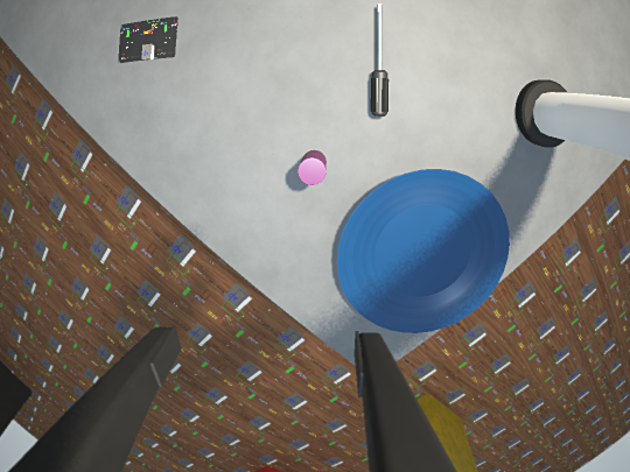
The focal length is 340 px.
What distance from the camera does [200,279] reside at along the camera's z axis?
5.057ft

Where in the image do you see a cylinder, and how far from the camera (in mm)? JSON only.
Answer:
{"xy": [313, 168], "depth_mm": 343}

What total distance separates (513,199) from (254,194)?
346 millimetres

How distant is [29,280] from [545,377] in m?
3.419

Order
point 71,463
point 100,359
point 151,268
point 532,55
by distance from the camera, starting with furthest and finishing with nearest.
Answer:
point 100,359
point 151,268
point 532,55
point 71,463

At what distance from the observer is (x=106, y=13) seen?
1.072ft

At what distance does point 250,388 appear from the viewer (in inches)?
71.29

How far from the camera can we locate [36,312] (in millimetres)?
1713

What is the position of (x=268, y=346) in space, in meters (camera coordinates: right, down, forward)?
(-0.240, 0.571, 1.679)

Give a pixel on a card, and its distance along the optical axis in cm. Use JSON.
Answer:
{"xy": [148, 40], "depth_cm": 34.4}

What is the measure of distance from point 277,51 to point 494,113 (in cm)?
27.4

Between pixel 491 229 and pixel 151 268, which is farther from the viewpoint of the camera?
pixel 151 268

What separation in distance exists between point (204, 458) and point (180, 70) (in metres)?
2.761

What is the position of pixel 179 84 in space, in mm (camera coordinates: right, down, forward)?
(-168, -187, 368)

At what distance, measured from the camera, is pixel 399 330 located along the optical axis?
46.1 centimetres

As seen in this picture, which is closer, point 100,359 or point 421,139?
point 421,139

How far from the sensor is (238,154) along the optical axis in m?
0.400

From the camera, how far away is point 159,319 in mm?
1650

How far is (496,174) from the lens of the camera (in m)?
0.395

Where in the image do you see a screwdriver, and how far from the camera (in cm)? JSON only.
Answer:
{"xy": [379, 75], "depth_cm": 34.2}

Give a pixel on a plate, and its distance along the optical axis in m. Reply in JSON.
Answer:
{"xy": [422, 251], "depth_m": 0.435}
